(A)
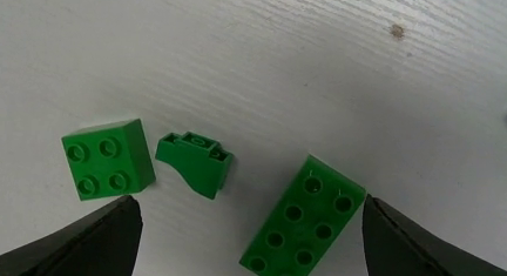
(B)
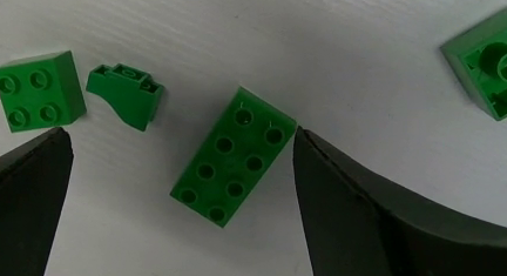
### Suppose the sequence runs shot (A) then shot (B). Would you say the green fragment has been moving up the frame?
yes

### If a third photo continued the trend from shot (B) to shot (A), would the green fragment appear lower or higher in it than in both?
lower

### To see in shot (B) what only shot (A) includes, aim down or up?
up

